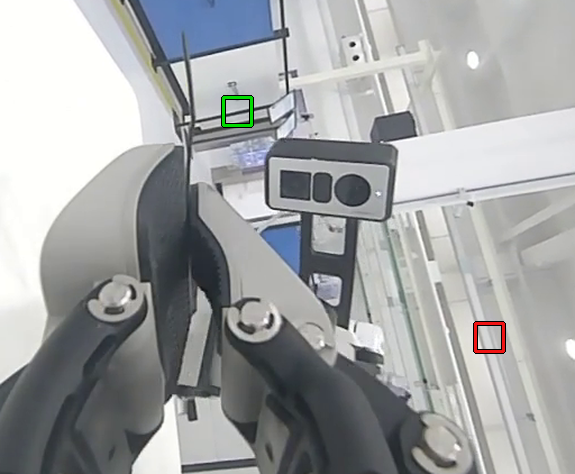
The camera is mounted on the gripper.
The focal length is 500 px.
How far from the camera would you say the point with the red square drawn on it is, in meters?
4.78

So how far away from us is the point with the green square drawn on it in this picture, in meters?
3.12

